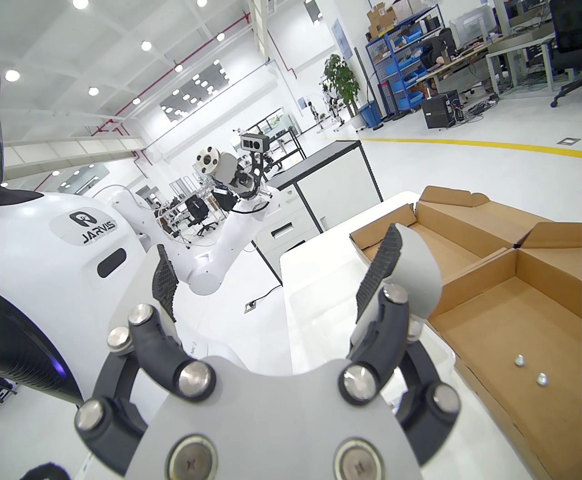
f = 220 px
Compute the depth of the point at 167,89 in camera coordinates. 5.71 m
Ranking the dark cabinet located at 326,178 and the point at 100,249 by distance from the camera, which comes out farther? the dark cabinet located at 326,178
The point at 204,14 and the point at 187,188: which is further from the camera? the point at 187,188
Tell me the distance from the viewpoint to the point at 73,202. 0.34 m
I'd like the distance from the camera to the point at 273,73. 5.72 m
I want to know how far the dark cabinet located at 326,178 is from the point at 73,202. 0.95 m
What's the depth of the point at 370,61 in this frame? 3.84 m
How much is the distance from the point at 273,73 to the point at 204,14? 2.02 m
